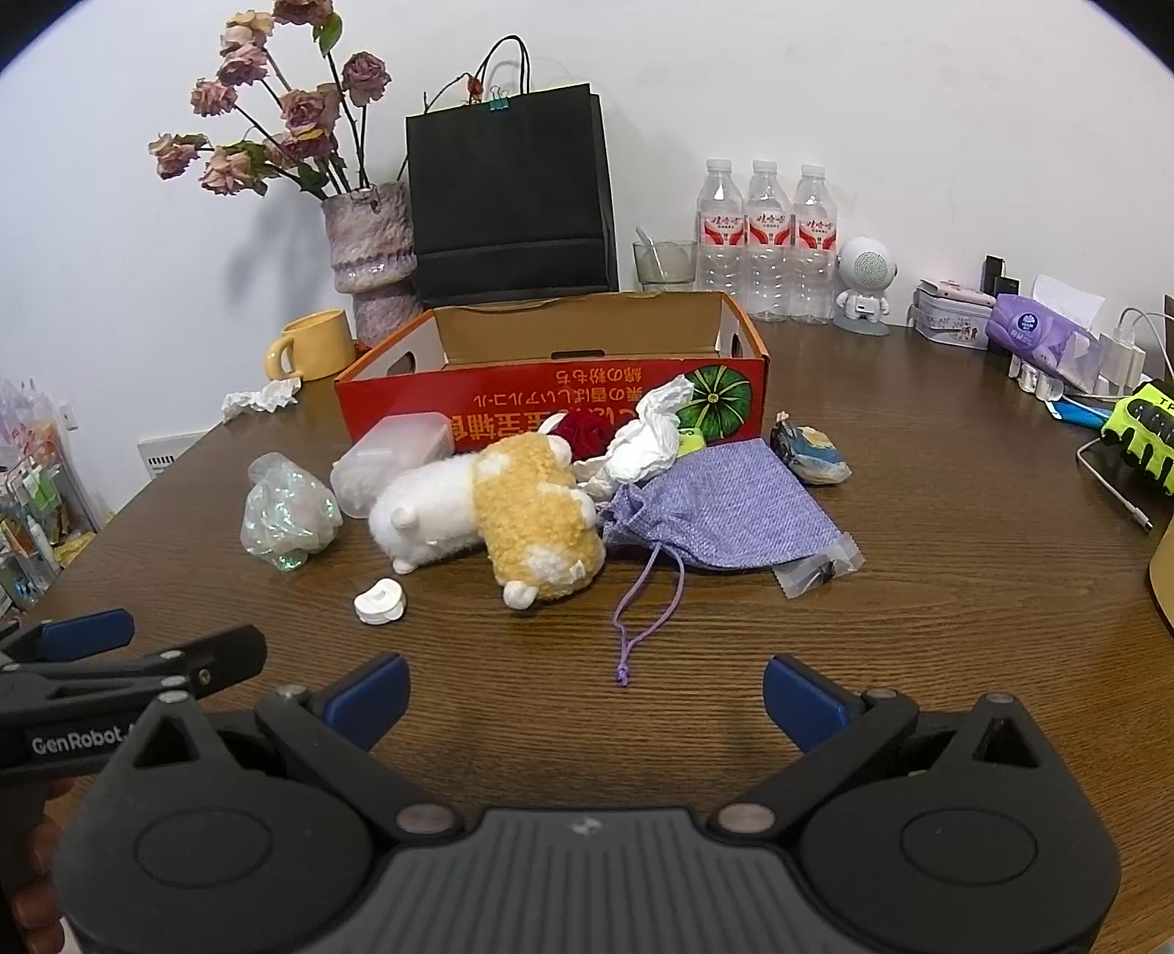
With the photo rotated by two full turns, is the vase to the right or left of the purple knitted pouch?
left

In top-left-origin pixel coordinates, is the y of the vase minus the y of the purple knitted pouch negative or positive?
negative

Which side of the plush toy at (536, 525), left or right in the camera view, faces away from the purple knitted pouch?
left

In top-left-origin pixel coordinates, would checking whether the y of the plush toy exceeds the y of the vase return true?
yes

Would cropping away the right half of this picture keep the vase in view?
yes

